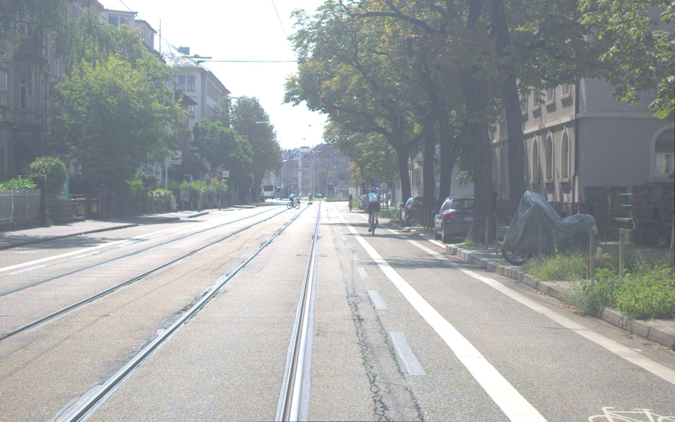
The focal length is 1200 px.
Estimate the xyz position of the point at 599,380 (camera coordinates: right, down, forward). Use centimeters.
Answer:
(228, 149, 1038)

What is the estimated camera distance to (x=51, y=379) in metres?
9.72

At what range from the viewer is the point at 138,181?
221ft

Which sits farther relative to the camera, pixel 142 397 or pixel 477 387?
pixel 477 387

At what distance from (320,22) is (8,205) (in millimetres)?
15559

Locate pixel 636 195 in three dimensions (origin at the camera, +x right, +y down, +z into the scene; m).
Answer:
(9.59, -0.35, 38.32)

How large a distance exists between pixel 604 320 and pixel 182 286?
6979 millimetres

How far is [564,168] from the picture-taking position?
45.6m

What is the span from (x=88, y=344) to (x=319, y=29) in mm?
39478

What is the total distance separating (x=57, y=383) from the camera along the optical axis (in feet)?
31.4

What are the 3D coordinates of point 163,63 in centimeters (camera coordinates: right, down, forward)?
(-1014, -838, 7101)

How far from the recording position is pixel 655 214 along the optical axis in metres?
33.5

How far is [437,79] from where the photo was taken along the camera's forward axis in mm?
45192

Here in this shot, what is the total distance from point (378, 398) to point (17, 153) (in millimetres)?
58755

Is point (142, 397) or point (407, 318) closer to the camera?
point (142, 397)

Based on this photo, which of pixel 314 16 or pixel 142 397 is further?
pixel 314 16

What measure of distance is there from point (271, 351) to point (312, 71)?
174ft

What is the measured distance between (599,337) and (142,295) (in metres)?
7.19

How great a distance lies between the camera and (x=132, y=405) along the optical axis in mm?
8658

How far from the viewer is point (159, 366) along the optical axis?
34.9 feet

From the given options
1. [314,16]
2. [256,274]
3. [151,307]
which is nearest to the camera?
[151,307]

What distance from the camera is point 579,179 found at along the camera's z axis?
140 feet

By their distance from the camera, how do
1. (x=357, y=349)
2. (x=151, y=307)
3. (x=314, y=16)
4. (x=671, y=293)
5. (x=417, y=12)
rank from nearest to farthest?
(x=357, y=349), (x=671, y=293), (x=151, y=307), (x=417, y=12), (x=314, y=16)
